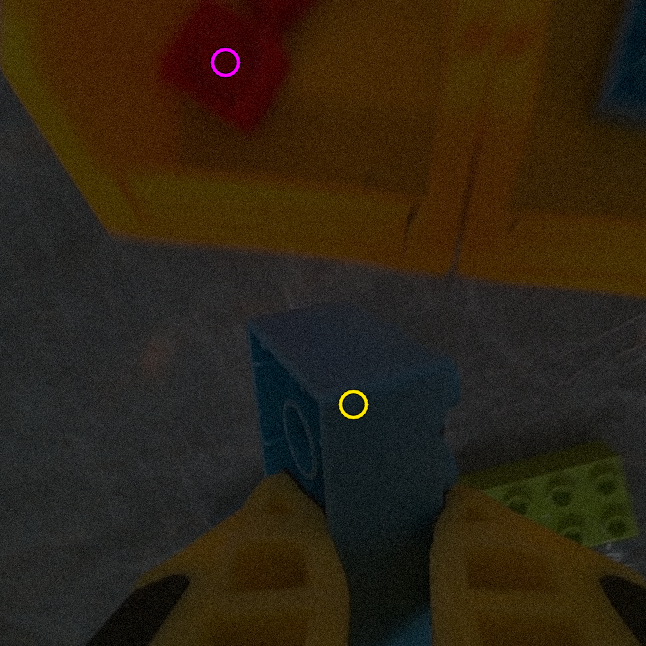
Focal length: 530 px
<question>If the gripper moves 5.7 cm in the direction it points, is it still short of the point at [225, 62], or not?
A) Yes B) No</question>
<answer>A) Yes</answer>
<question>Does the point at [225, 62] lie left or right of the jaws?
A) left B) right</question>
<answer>A) left</answer>
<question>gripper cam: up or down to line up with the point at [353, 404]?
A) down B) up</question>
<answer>B) up</answer>
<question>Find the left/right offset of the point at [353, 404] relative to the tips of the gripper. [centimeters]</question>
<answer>left by 0.5 cm</answer>
